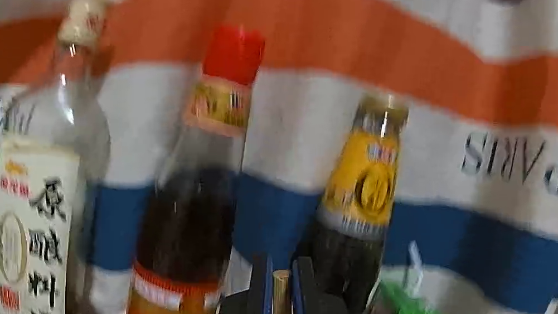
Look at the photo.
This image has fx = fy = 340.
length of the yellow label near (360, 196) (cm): 6.5
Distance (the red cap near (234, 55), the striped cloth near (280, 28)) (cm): 6.0
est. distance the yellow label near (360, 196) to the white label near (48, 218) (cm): 18.9
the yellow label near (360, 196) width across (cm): 4.3
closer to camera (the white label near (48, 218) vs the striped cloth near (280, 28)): white label
